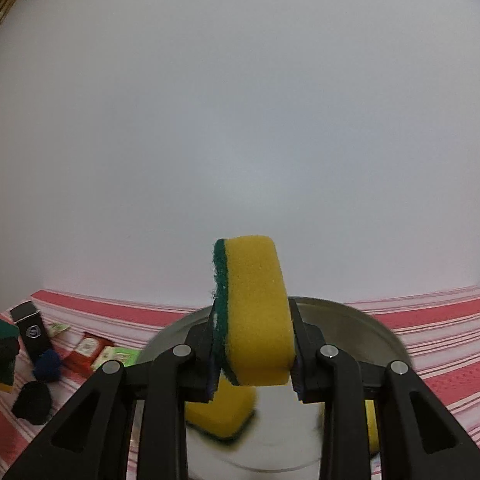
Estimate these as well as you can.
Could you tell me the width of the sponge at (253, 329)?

Approximately 29 mm.

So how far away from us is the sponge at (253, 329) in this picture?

Around 83 mm.

